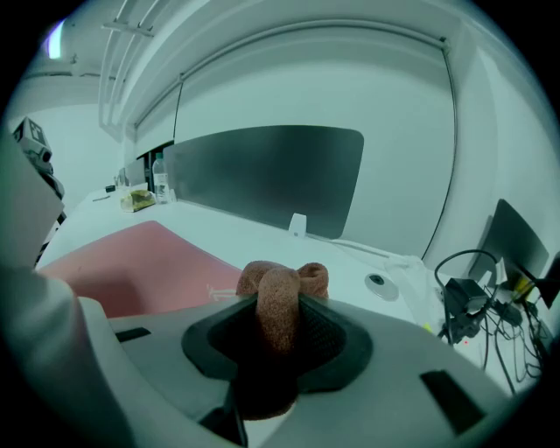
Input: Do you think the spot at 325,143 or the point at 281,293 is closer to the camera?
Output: point at 281,293
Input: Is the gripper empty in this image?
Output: No, the gripper is holding a fuzzy brown object.
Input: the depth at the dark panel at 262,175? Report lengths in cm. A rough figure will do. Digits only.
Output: 31
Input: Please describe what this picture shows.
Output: A wide-angle view from a gripper holding a fuzzy brown object above a white table with a pink mat, a dark divider panel, and assorted items along its edges.
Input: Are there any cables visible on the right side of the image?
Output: Yes, several dark cables.
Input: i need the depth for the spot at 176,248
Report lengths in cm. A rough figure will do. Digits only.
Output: 22
